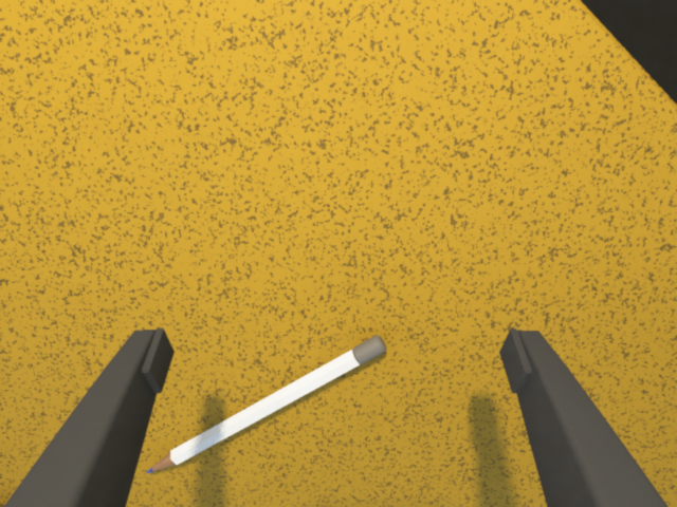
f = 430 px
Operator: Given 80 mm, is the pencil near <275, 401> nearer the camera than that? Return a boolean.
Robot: False
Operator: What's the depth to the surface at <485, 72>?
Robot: About 152 mm.
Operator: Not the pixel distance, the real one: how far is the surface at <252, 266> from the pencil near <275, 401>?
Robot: About 62 mm.
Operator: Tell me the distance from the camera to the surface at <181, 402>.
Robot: About 200 mm.
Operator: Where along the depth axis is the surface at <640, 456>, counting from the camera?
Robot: About 208 mm.
